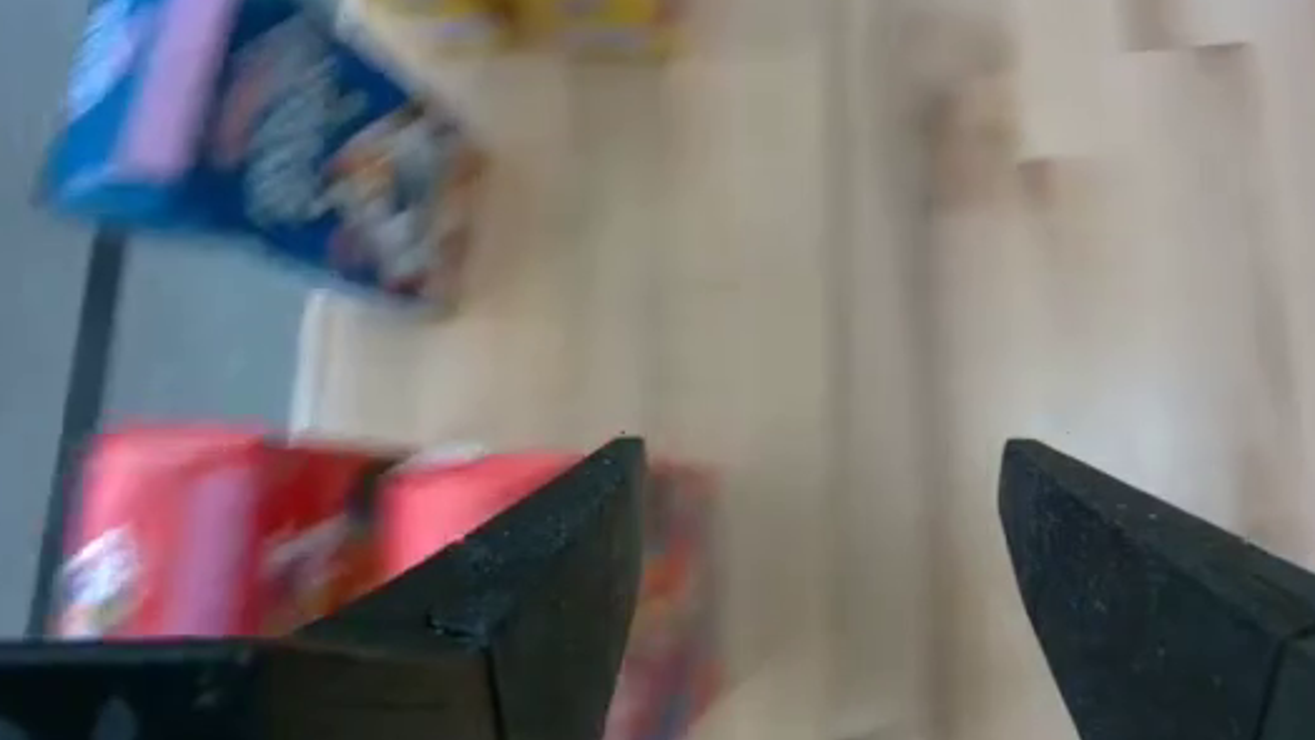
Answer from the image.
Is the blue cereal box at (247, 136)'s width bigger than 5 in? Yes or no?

No

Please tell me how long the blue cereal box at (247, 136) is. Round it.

5 in

